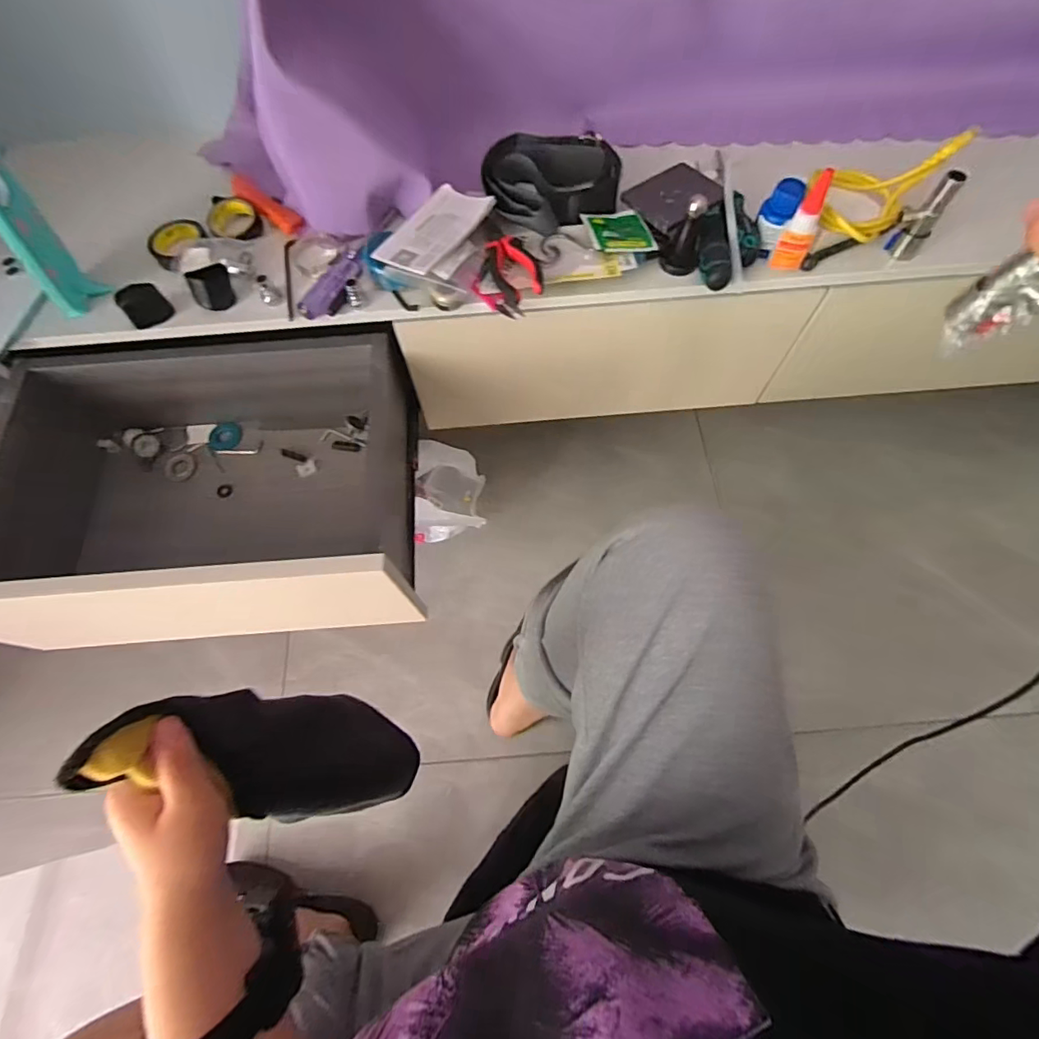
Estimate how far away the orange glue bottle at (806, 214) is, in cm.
53.3
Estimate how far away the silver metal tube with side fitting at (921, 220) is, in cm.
54.7
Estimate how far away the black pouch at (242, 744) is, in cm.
39.9
